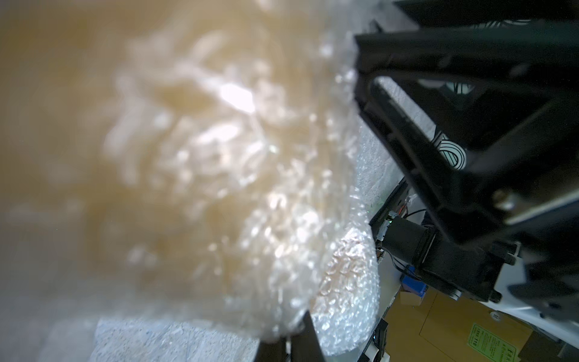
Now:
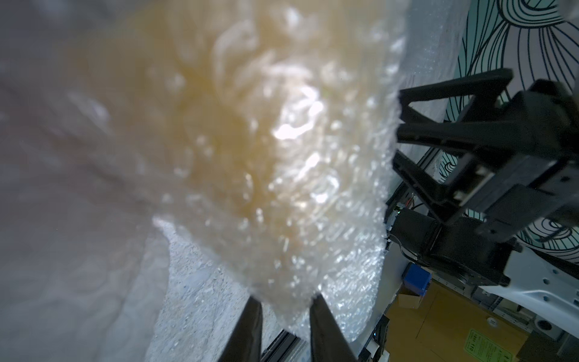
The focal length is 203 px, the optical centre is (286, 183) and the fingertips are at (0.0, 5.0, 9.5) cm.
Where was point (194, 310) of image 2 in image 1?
[162, 353]
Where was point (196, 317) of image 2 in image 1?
[165, 360]
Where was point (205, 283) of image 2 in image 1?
[171, 325]
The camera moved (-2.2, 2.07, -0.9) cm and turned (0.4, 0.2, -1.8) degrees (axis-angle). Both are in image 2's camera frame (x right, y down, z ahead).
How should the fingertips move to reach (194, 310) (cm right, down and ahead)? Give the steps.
In image 1: (162, 353)
Lens distortion: small
Corrected for the turn = (162, 353) rotated by (-0.4, -0.2, 1.8) degrees = (155, 352)
Shift in y = 352 - 310 = 42 px
Pixels from centre = 352 - 183 = 169 px
Depth = (focal length * move down - pixels from centre * move ahead) / shift = (203 * 2.07 - 169 * (-0.9)) / 42 = (420.21 - (-152.1)) / 42 = 572.31 / 42 = 13.6 cm
Right of the camera ≈ -6.2 cm
Down from the camera ≈ 8.0 cm
From the fingertips = (right, down, depth) - fingertips = (-6.2, 8.0, 13.6) - (0.0, 5.0, 9.5) = (-6.2, 3.0, 4.1) cm
Between the fingers? no
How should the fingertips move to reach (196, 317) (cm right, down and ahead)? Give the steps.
In image 1: (165, 360)
Lens distortion: small
Corrected for the turn = (165, 360) rotated by (-0.4, -0.2, 1.8) degrees = (158, 359)
Shift in y = 359 - 317 = 42 px
Pixels from centre = 359 - 183 = 176 px
Depth = (focal length * move down - pixels from centre * move ahead) / shift = (203 * 2.07 - 176 * (-0.9)) / 42 = (420.21 - (-158.4)) / 42 = 578.61 / 42 = 13.8 cm
Right of the camera ≈ -6.1 cm
Down from the camera ≈ 8.6 cm
From the fingertips = (right, down, depth) - fingertips = (-6.1, 8.6, 13.8) - (0.0, 5.0, 9.5) = (-6.1, 3.6, 4.3) cm
Between the fingers? no
